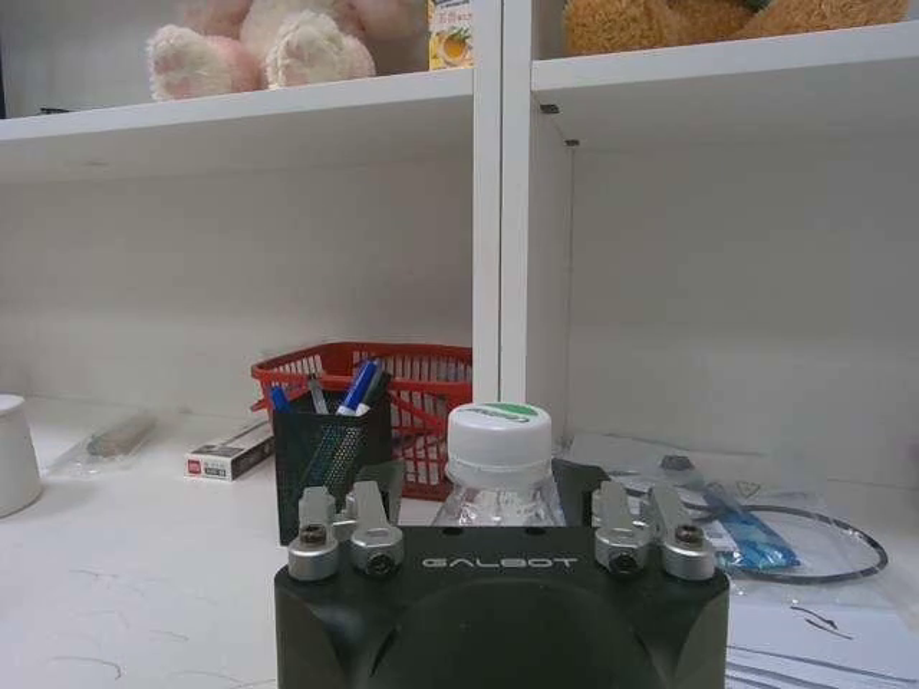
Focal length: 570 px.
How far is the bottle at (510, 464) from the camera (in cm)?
17.7
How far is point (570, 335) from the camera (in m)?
0.611
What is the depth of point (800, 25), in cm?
34.2
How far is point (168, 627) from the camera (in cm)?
34.2
